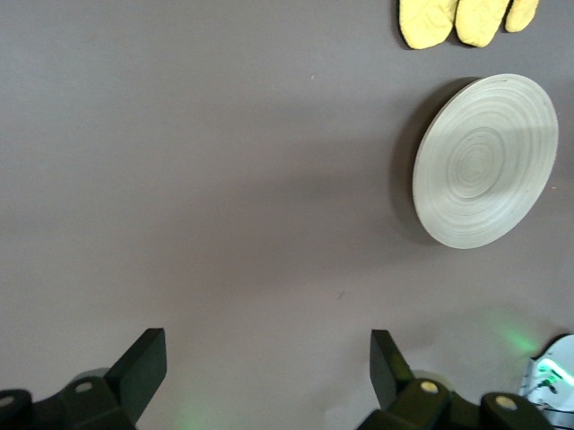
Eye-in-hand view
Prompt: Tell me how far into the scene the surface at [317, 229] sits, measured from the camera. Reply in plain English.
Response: Estimated at 57.8 cm.

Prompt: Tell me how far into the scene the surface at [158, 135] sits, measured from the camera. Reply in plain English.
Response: Estimated at 45.4 cm.

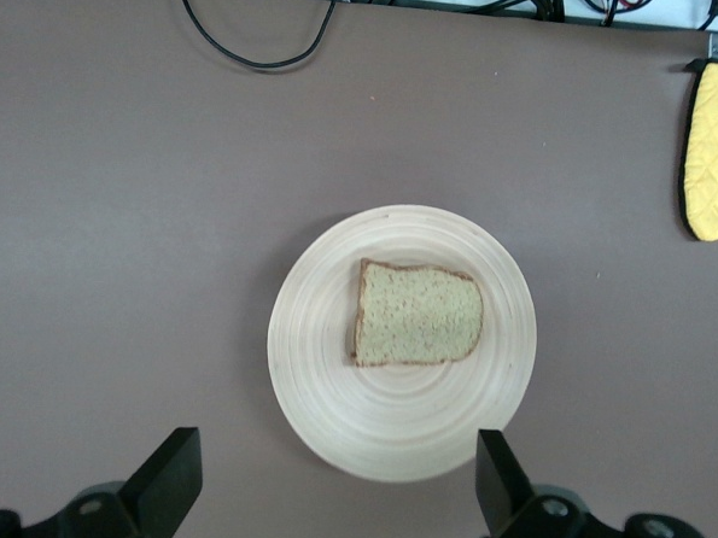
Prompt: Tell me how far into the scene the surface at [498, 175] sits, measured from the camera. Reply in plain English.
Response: Estimated at 56.3 cm.

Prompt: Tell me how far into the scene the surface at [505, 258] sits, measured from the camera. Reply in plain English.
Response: Estimated at 52.1 cm.

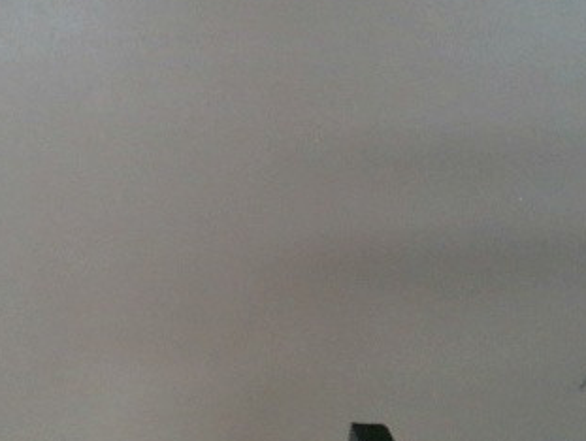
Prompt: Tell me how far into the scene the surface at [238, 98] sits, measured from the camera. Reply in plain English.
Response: Estimated at 61.3 cm.

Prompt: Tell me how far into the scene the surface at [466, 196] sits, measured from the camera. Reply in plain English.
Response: Estimated at 65.3 cm.

